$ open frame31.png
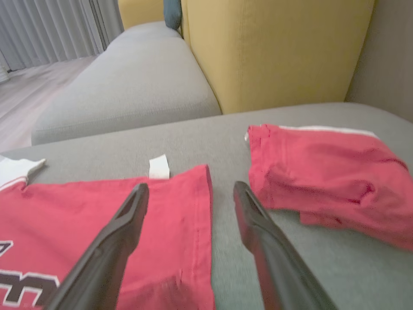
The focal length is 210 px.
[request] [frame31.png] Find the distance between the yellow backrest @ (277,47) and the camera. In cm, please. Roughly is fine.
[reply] Around 47 cm.
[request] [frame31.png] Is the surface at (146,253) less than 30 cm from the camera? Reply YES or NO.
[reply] YES.
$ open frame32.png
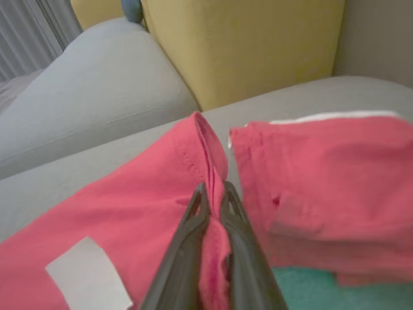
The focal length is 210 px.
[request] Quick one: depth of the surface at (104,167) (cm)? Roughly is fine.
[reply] Around 26 cm.
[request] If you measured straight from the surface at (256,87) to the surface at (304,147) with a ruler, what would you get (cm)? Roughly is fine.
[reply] Around 33 cm.
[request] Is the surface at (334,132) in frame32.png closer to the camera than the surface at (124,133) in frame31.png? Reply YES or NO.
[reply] YES.
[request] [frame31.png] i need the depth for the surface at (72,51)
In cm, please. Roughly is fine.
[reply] Around 316 cm.
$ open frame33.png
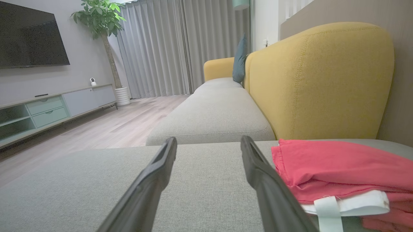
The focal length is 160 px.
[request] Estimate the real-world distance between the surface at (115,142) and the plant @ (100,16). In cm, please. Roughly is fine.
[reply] Around 259 cm.
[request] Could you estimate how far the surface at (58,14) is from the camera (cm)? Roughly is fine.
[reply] Around 228 cm.
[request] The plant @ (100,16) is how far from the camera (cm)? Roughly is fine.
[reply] Around 268 cm.
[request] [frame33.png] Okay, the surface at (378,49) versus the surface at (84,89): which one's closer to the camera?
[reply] The surface at (378,49).
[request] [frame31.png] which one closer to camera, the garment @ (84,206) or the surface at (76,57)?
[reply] The garment @ (84,206).
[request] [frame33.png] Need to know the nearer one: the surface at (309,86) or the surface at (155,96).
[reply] The surface at (309,86).
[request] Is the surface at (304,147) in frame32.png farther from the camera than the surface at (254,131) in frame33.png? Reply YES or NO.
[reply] NO.
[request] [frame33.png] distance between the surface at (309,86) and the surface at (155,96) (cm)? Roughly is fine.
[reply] Around 394 cm.
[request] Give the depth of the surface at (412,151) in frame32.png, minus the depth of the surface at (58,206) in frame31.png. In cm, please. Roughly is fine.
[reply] -10 cm.
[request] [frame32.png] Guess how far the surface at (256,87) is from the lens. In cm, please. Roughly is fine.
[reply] Around 44 cm.
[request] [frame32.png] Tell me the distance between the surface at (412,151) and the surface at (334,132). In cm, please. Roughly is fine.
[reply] Around 5 cm.
